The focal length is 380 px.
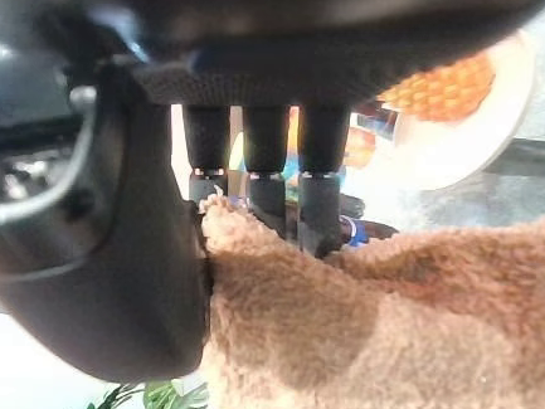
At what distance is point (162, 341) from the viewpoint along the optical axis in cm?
7.9

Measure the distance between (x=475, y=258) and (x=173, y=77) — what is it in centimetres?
8.9

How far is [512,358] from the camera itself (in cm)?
9.7

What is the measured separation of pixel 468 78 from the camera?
425mm

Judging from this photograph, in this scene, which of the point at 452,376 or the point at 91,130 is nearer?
the point at 91,130

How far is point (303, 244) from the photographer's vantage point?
154 mm

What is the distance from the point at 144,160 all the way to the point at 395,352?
0.244 ft

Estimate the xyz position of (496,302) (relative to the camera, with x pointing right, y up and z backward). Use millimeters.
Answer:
(55, -24, -101)

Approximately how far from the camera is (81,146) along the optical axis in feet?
0.162

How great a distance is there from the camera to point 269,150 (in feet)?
0.461

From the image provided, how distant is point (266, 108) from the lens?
12.7 centimetres

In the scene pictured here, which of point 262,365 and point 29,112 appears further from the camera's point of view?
point 262,365

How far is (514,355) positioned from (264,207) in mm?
87

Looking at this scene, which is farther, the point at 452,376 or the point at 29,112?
the point at 452,376

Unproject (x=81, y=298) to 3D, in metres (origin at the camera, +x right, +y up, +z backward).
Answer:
(-0.032, -0.016, -0.061)

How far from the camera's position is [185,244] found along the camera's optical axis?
0.078 metres

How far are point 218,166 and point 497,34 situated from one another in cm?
10.6
